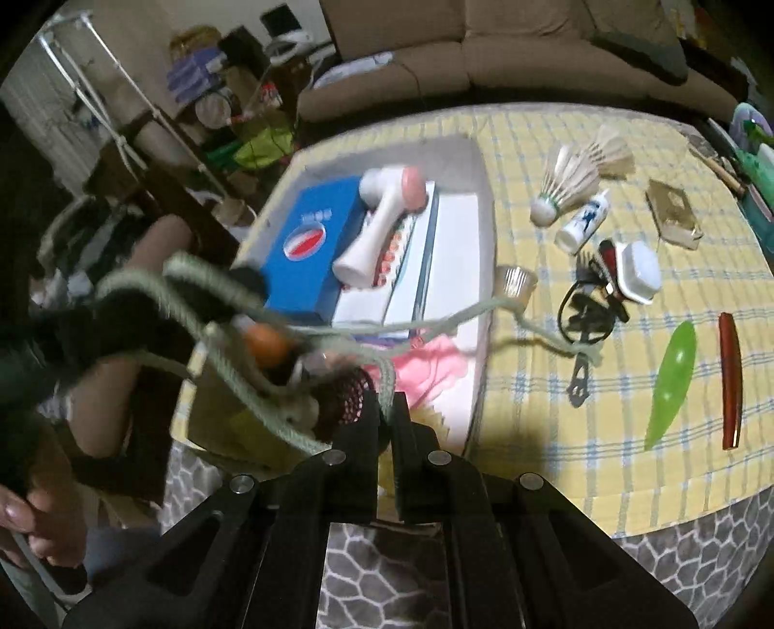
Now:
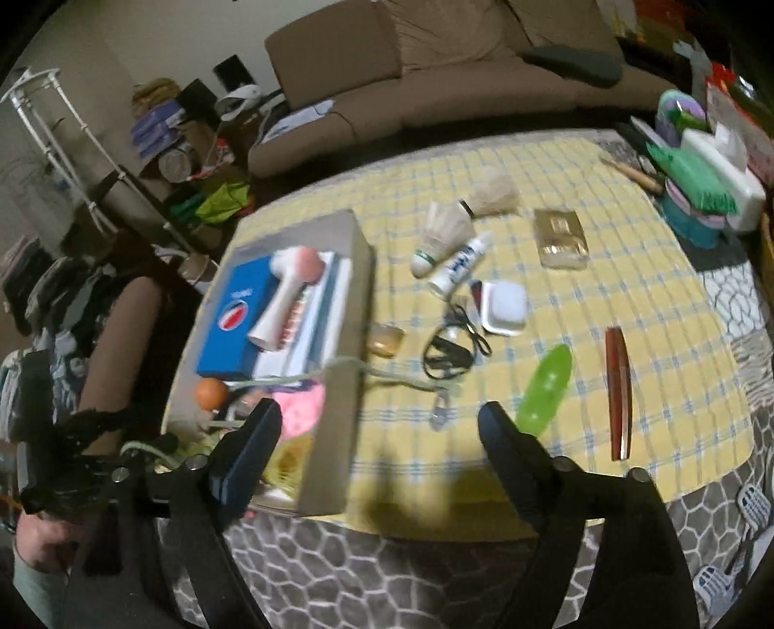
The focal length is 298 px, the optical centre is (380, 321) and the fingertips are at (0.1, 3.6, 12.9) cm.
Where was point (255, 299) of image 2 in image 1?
[335, 224]
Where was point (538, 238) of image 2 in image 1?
[656, 209]
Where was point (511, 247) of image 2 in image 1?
[629, 212]
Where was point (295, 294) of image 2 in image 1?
[395, 221]
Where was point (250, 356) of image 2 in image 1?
[331, 294]
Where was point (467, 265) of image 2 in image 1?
[596, 221]
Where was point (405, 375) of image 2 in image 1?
[547, 333]
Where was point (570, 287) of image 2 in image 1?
[687, 265]
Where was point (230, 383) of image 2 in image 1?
[303, 329]
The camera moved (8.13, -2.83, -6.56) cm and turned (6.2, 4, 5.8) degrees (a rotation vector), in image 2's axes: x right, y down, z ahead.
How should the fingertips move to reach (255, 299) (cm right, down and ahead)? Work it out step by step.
Match in image 1: (335, 224)
Lens distortion: too large to triangulate
Estimated depth ≈ 31.7 cm
Right of the camera ≈ -14.2 cm
Down from the camera ≈ -2.5 cm
From the fingertips = (right, down, depth) - fingertips = (-14.2, -2.5, 31.7) - (0.1, 3.6, 12.9) = (-14.3, -6.1, 18.8) cm
Would the fingertips close on that exact spot? no
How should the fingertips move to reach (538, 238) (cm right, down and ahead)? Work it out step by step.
Match in image 1: (656, 209)
Lens distortion: too large to triangulate
Estimated depth ≈ 27.5 cm
Right of the camera ≈ 16.7 cm
Down from the camera ≈ -8.8 cm
From the fingertips = (right, down, depth) - fingertips = (16.7, -8.8, 27.5) - (0.1, 3.6, 12.9) = (16.6, -12.4, 14.6) cm
Would the fingertips close on that exact spot? no
